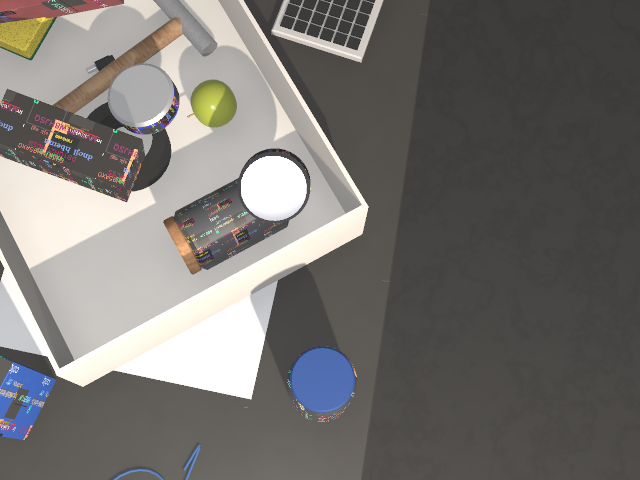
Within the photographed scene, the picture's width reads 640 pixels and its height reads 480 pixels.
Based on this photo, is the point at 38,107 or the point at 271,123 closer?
the point at 38,107

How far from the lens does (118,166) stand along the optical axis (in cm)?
103.6

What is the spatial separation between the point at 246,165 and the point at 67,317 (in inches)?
12.17

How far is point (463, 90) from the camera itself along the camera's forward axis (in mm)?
2185

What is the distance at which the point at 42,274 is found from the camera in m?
1.144

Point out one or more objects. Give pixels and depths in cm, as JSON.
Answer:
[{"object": "hammer", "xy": [143, 53], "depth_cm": 120.1}]

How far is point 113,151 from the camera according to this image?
1.037 meters

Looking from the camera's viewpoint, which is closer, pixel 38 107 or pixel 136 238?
pixel 38 107

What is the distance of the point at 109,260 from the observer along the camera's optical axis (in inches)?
45.28

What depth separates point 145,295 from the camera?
44.84 inches

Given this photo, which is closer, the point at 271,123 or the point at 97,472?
the point at 97,472

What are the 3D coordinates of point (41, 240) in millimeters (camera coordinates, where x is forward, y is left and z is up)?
(1156, 358, -1)

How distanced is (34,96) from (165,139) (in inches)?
8.20

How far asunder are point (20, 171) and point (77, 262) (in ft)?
0.486

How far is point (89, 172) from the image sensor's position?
103.0 cm

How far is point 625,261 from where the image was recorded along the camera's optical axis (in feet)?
6.820

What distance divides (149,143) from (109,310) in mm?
228

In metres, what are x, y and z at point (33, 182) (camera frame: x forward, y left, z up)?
(1.176, 0.375, 0.075)
